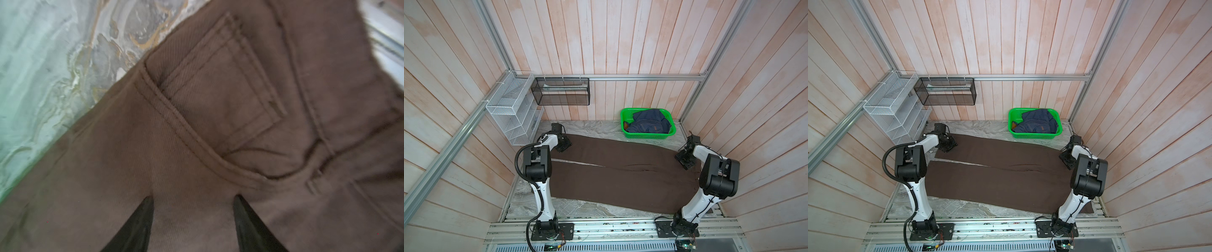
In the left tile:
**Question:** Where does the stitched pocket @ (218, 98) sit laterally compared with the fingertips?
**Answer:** right: 1.7 centimeters

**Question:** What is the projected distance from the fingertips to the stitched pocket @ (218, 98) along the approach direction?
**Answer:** approx. 2.3 centimeters

